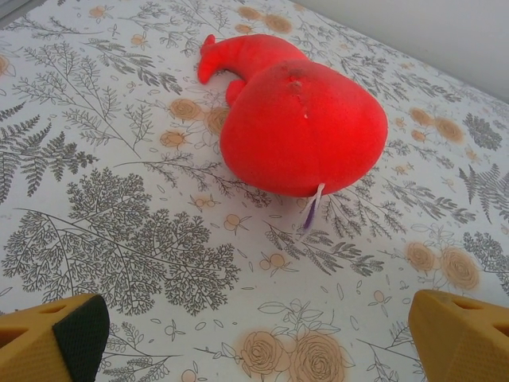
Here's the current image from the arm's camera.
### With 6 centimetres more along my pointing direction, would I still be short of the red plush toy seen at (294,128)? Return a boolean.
True

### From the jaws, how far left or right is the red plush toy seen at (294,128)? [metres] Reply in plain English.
Compared with the fingertips, the red plush toy seen at (294,128) sits off to the side by 0.025 metres right.

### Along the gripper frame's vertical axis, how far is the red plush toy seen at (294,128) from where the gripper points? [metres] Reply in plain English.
The TCP, moving up or down in the end effector's frame to center on the red plush toy seen at (294,128), needs to go 0.021 metres up.

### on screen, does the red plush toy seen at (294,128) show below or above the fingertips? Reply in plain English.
The red plush toy seen at (294,128) appears above the fingertips in the 2D image.

